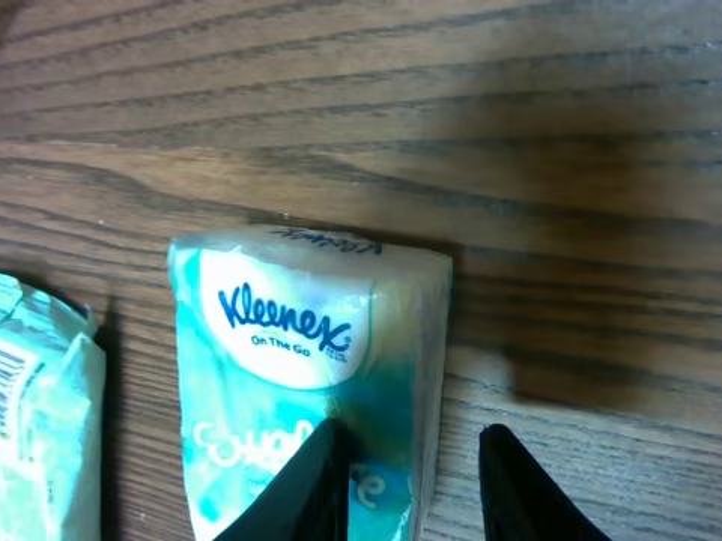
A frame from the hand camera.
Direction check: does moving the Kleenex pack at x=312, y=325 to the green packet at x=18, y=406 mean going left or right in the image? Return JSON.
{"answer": "left"}
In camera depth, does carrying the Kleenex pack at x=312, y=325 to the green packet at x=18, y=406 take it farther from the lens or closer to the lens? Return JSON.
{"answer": "farther"}
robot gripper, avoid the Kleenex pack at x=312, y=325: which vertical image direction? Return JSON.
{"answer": "down"}
